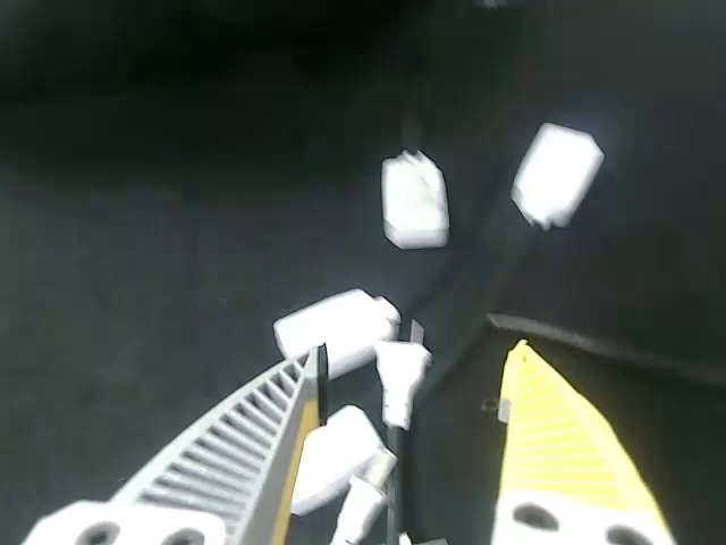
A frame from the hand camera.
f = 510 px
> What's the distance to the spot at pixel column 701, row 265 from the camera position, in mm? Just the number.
251
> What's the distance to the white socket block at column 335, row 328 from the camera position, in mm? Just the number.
237
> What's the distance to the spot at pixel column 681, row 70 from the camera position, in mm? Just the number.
312
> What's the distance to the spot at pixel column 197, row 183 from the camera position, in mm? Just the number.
314
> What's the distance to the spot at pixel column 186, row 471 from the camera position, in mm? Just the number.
85
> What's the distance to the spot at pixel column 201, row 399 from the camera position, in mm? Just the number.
250
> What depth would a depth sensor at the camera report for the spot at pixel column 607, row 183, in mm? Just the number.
280
